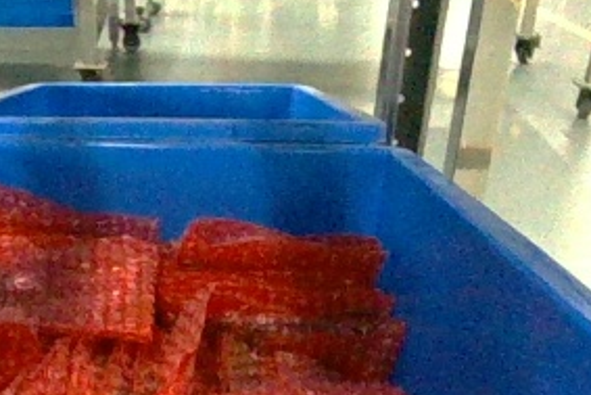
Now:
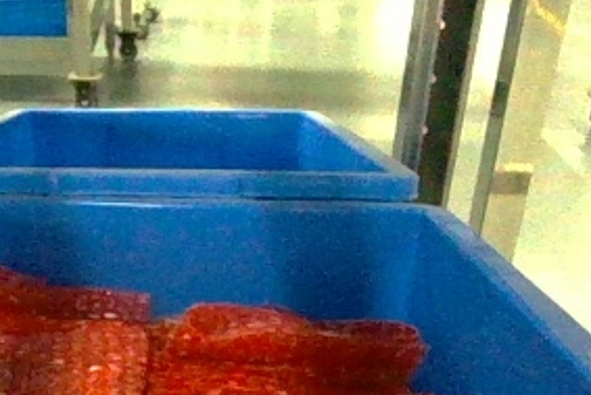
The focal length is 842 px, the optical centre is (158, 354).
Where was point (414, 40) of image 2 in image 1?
[391, 18]
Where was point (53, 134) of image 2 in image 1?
[69, 101]
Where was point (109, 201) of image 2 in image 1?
[125, 143]
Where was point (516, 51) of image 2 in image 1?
[480, 25]
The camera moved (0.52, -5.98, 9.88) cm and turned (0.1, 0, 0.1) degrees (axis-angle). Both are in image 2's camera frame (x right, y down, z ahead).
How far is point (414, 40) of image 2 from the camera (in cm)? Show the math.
Match in image 1: (391, 18)
Lens distortion: small
Corrected for the turn = (391, 18) rotated by (-0.1, 0, -0.1) degrees = (390, 19)
Parallax in x = 390 - 414 = -24 px
Pixels from centre = 390 - 158 = 232 px
Depth = (focal length × move right - pixels from centre × move ahead) / parallax = (842 × 0.52 - 232 × 9.88) / (-24) = (437.84 - 2292.16) / (-24) = -1854.32 / (-24) = 77.3 cm
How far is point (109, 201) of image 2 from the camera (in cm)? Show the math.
Match in image 1: (125, 143)
Lens distortion: small
Corrected for the turn = (125, 143) rotated by (-0.1, 0, -0.1) degrees = (125, 145)
Parallax in y = 145 - 201 = -56 px
Pixels from centre = 145 - 354 = -209 px
Depth = (focal length × move down - pixels from centre × move ahead) / parallax = (842 × (-5.98) - (-209) × 9.88) / (-56) = (-5035.16 - (-2064.92)) / (-56) = -2970.24 / (-56) = 53.0 cm
